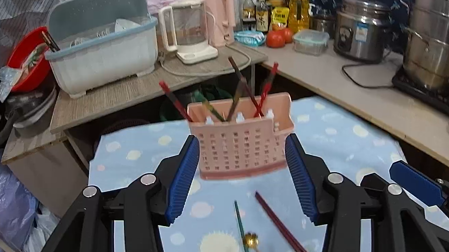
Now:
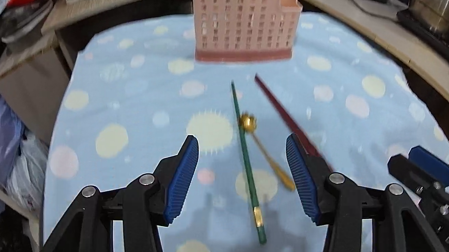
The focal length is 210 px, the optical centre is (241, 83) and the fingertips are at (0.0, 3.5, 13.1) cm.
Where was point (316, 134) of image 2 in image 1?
[310, 242]
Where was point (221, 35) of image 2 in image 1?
[221, 160]
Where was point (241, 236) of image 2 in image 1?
out of view
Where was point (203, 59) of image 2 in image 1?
[207, 177]
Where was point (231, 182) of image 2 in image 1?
out of view
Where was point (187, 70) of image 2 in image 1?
[195, 190]
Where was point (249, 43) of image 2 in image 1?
[248, 163]
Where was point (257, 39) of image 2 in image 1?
[254, 159]
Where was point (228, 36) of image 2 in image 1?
[228, 160]
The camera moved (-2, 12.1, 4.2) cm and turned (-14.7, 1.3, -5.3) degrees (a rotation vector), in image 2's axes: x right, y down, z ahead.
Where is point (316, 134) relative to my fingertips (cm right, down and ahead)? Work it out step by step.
Same point in image 1: (310, 242)
Lens distortion: too large to triangulate
Estimated depth ≈ 27.1 cm
Right of the camera ≈ 10.5 cm
Down from the camera ≈ 7.0 cm
Offset = (right, down, depth) - fingertips = (10.5, 7.0, 27.1) - (0.0, 3.5, 13.1) = (10.5, 3.5, 14.0) cm
Between the fingers? no
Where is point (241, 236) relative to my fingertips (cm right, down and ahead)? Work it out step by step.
Same point in image 1: out of view, so can't triangulate
Estimated depth ≈ 17.1 cm
Right of the camera ≈ 0.1 cm
Down from the camera ≈ 15.5 cm
Offset = (right, down, depth) - fingertips = (0.1, 15.5, 17.1) - (0.0, 3.5, 13.1) = (0.1, 12.0, 4.0) cm
Between the fingers? no
